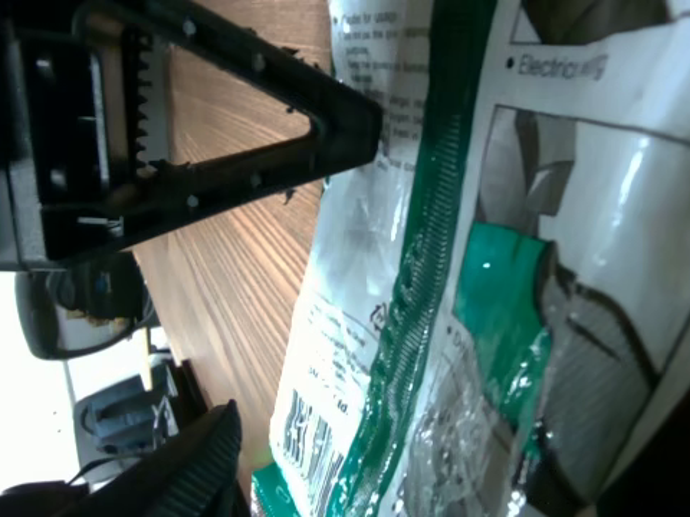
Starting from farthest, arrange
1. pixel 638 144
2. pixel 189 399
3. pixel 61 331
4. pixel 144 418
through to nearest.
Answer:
pixel 144 418 → pixel 61 331 → pixel 189 399 → pixel 638 144

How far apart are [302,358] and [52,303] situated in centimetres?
147.4

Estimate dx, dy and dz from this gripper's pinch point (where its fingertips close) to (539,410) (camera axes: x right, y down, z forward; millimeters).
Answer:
(22, -11, -26)

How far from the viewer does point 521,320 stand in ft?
0.244

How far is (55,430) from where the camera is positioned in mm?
2465

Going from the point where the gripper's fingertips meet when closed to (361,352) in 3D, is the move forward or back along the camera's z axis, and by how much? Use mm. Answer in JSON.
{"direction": "forward", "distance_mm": 43}

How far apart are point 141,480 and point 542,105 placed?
0.080 m

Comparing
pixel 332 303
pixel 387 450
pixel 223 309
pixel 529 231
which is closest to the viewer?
pixel 529 231

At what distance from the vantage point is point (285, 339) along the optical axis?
22.1cm

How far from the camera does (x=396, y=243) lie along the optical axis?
115 mm

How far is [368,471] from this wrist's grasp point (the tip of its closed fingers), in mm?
52

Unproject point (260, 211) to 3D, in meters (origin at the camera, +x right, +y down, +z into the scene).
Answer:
(-0.040, -0.022, 0.227)

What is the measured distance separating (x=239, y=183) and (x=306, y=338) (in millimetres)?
76

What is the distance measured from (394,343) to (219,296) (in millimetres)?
226

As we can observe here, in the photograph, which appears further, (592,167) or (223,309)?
(223,309)

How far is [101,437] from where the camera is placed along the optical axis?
2.359 meters

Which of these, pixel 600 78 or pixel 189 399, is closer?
pixel 600 78

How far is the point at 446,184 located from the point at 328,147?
0.111ft

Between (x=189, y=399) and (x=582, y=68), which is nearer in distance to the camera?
(x=582, y=68)

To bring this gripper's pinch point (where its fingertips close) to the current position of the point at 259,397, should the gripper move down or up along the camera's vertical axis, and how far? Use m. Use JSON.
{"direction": "down", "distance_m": 0.045}

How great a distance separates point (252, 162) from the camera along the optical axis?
0.113 m

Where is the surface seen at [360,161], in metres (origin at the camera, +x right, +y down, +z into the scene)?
(0.004, -0.024, 0.117)

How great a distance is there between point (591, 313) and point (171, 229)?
0.291 feet

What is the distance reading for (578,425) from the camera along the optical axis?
6.4 cm

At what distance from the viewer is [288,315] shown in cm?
21.2

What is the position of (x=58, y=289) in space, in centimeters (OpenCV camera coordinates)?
(-81.8, 8.8, 140.1)

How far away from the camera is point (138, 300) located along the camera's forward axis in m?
1.543
